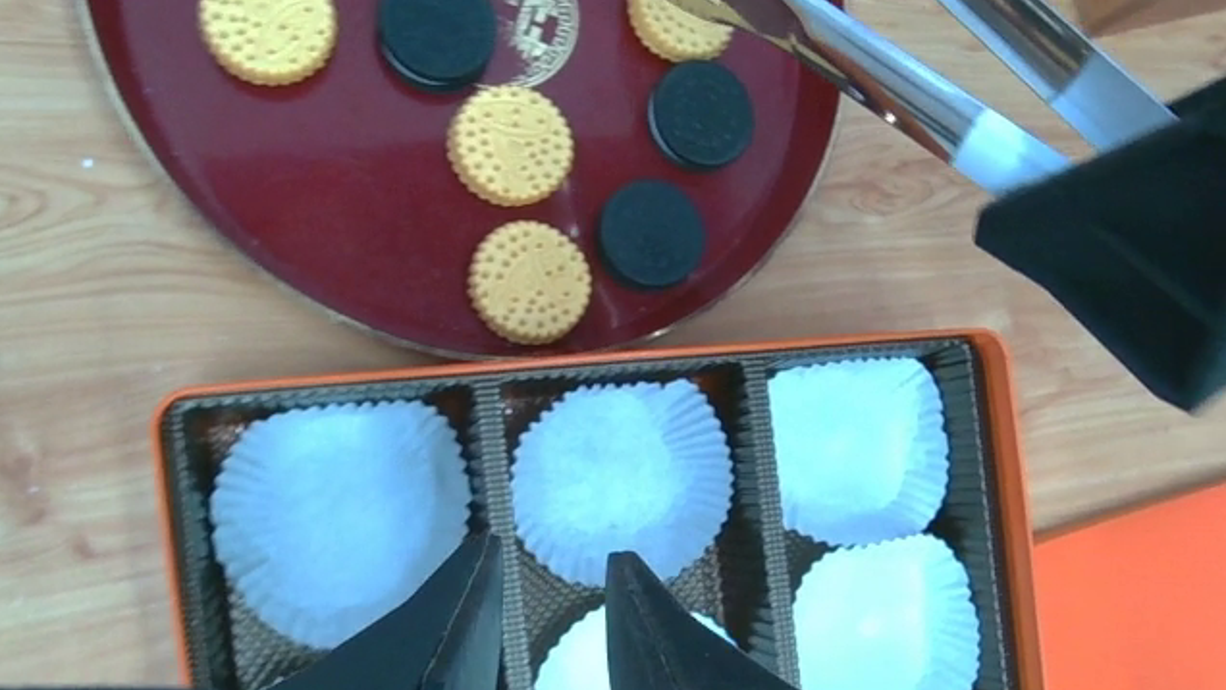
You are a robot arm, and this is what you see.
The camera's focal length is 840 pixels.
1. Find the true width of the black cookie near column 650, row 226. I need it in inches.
about 1.8 in
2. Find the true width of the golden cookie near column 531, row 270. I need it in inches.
about 1.9 in
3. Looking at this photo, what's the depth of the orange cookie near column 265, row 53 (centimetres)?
about 30.4 cm
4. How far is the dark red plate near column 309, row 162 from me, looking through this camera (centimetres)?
about 31.6 cm
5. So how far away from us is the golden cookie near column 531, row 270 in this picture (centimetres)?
about 32.7 cm
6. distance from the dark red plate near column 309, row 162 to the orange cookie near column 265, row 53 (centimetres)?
about 4.1 cm
